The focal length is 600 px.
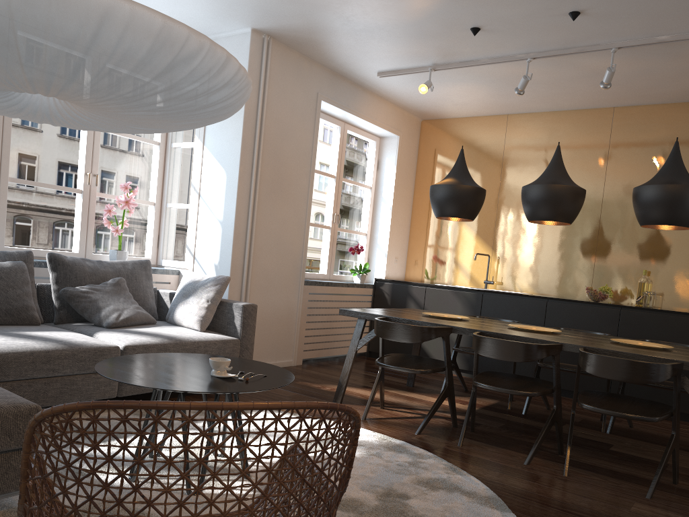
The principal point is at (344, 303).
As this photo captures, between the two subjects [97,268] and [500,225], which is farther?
[500,225]

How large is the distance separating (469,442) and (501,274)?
10.6ft

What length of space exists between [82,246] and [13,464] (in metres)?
3.09

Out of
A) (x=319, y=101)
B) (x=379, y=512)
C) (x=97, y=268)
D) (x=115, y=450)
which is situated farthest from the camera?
(x=319, y=101)

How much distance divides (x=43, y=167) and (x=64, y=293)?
50.5m

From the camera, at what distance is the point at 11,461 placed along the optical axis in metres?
2.03

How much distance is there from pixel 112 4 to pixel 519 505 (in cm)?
246

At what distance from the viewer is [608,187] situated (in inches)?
230

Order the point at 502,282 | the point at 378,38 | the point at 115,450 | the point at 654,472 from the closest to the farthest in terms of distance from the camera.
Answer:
1. the point at 115,450
2. the point at 654,472
3. the point at 378,38
4. the point at 502,282

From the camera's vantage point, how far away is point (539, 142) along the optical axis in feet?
20.5

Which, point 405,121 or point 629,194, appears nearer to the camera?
point 629,194

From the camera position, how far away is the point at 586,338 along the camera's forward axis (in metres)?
3.85

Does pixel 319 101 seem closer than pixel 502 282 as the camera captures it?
Yes

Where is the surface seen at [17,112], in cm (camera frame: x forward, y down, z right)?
(227, -73, -125)

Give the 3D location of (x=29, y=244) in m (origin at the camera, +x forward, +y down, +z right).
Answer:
(47.75, -4.75, -25.24)

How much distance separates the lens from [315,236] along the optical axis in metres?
51.1

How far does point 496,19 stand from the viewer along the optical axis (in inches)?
162

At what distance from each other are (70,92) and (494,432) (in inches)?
123

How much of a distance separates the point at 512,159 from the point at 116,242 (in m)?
48.8

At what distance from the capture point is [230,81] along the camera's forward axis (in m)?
2.02

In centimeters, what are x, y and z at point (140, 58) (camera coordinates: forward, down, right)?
(172, -71, -59)

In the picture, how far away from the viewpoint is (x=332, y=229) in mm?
6275

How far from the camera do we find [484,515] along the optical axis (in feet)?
8.16
